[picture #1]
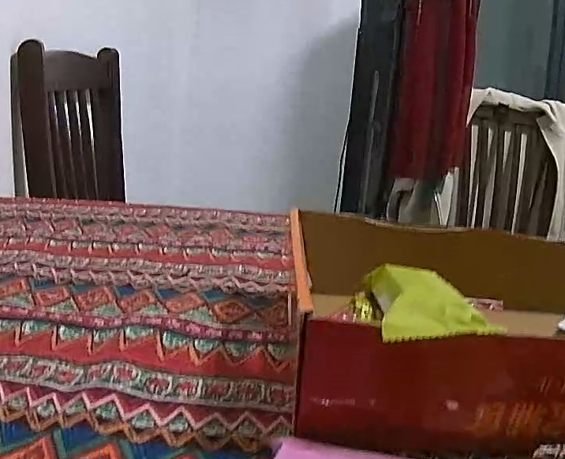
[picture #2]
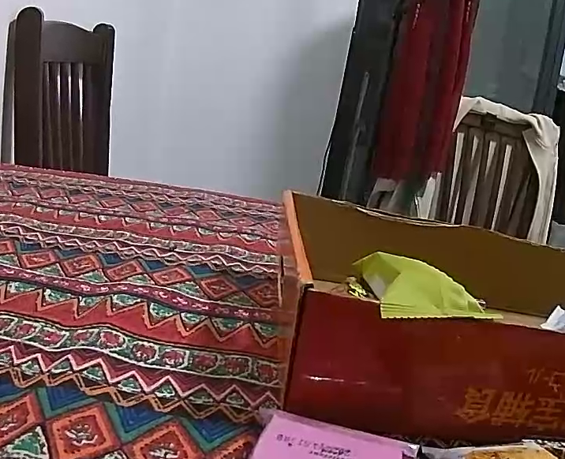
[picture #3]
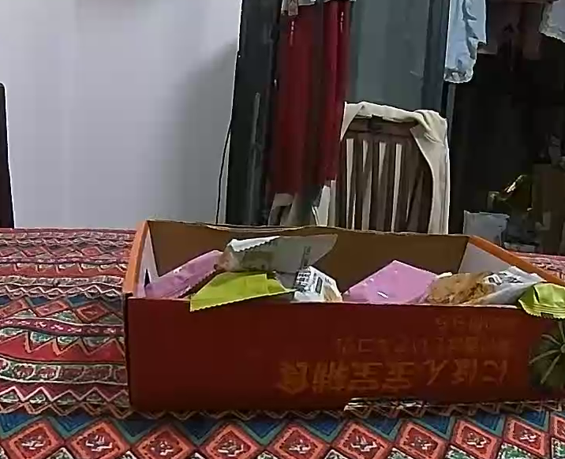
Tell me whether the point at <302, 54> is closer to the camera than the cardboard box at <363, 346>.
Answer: no
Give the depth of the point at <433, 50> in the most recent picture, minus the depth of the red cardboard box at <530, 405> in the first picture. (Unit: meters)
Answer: 1.923 m
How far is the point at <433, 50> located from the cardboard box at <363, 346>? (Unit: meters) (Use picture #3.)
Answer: approx. 2.080 m
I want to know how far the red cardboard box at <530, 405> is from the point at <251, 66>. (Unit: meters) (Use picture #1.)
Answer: approx. 1.793 m
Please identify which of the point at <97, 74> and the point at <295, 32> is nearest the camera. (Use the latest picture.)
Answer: the point at <295, 32>
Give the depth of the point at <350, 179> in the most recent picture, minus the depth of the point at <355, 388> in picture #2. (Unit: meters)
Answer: 1.538 m
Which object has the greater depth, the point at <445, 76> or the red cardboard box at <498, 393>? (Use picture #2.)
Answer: the point at <445, 76>
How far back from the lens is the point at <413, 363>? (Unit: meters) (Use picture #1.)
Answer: approx. 0.258 m
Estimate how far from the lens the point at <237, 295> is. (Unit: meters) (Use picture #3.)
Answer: approx. 0.313 m
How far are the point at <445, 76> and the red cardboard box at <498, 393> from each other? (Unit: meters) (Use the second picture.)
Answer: approx. 1.415 m
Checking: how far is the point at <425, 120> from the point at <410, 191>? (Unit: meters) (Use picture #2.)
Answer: approx. 0.210 m
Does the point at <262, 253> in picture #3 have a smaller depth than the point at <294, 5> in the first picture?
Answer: yes
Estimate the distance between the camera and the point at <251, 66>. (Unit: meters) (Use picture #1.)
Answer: approx. 1.928 m
